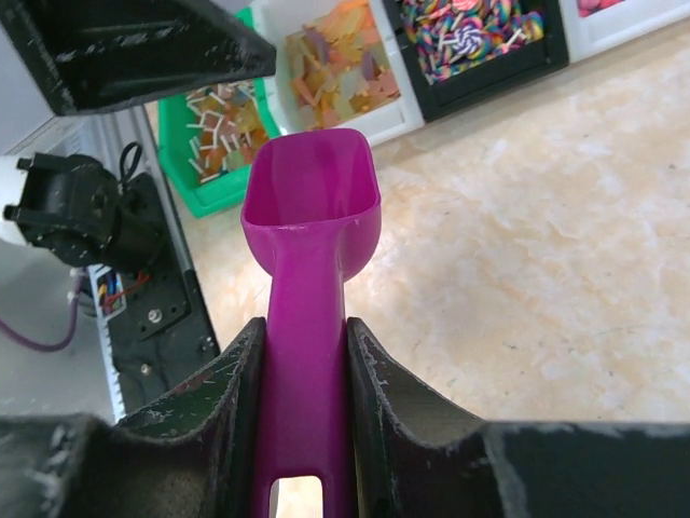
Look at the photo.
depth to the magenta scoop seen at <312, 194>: 9.0 in
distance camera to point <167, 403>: 3.2 in
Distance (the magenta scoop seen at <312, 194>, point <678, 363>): 10.6 in
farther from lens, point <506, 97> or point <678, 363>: point <506, 97>
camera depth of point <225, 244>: 18.8 in
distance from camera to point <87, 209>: 15.4 in
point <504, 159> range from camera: 15.8 in
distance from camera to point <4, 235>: 14.9 in
